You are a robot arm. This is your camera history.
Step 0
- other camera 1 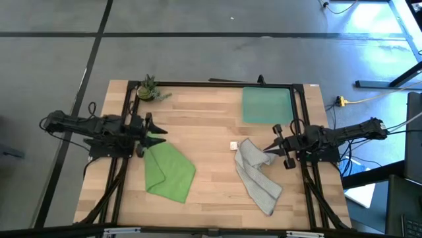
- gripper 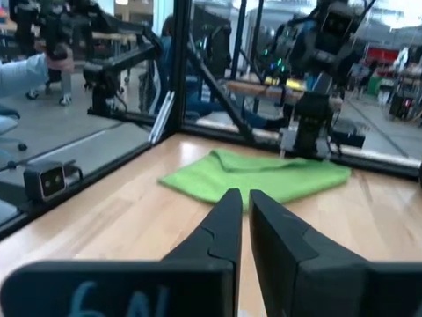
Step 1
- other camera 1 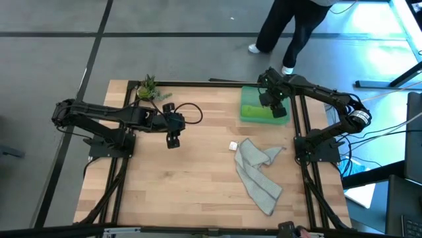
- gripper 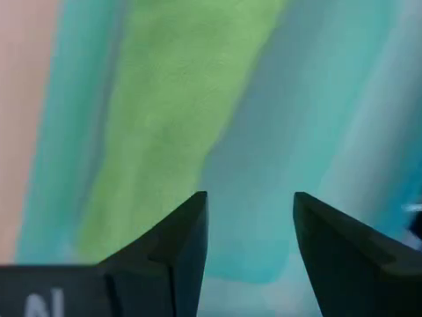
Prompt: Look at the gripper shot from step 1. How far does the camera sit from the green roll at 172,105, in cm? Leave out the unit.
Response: 17.4

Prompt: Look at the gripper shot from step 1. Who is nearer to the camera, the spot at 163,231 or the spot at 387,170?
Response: spot at 163,231

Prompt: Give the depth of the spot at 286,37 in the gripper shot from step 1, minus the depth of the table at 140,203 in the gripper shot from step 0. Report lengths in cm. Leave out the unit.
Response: -27.4

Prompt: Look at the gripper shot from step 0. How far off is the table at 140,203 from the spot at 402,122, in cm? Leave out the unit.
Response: 577.4

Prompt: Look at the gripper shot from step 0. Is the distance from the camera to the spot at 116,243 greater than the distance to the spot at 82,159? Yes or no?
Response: no

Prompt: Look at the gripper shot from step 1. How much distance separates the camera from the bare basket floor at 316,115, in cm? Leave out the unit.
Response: 19.1

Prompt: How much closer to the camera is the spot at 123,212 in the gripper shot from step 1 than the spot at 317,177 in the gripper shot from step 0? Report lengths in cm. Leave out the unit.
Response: 40.4

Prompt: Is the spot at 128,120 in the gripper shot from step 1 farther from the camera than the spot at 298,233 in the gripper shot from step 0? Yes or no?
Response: yes

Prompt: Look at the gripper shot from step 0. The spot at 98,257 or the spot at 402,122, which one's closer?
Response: spot at 98,257

